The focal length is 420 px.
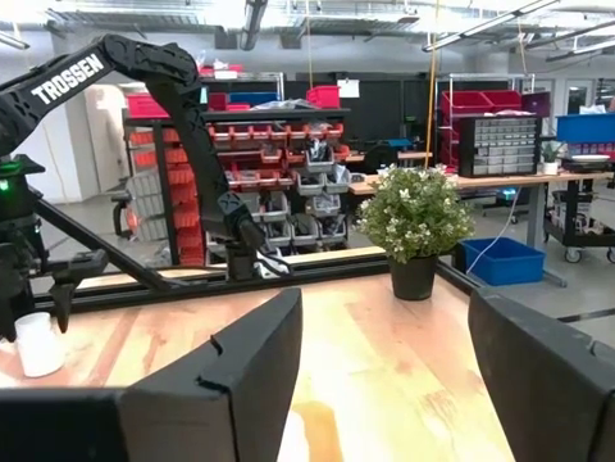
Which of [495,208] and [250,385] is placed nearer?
[250,385]

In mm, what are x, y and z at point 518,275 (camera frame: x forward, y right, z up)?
(2688, 1431, -300)

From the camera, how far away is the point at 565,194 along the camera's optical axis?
2991mm

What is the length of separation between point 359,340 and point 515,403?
492mm

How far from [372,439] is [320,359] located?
0.151 metres

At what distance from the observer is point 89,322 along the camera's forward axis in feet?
2.228

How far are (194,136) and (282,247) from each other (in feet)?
5.673

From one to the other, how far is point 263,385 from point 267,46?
542.3cm

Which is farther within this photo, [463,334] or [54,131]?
[54,131]

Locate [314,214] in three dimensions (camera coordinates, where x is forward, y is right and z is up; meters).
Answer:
(2.369, 0.046, 0.091)

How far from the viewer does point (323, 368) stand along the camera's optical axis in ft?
1.636

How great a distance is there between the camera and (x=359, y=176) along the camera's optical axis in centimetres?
260.9

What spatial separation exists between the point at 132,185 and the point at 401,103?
9.984 feet

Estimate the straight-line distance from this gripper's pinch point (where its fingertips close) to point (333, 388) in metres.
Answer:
0.386

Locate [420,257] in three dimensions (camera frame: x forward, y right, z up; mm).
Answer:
(621, 174, -40)

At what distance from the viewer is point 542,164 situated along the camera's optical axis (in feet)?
8.894

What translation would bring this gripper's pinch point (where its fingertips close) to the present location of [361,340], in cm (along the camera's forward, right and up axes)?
(44.8, 5.4, -12.9)

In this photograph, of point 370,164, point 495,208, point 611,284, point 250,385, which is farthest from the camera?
point 495,208

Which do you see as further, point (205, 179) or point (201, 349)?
point (205, 179)

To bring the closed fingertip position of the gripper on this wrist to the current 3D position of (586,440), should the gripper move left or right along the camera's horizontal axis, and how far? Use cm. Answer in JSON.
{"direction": "right", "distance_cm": 2.2}

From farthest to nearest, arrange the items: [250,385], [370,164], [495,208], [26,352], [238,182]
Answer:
[495,208], [370,164], [238,182], [26,352], [250,385]

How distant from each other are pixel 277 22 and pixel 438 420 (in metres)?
5.178

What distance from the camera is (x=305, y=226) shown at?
7.985ft

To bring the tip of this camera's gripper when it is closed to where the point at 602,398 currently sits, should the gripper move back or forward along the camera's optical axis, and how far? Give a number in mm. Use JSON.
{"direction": "back", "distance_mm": 53}

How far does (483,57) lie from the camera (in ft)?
16.496

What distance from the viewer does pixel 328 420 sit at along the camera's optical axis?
16.13 inches

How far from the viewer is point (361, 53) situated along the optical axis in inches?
195.82
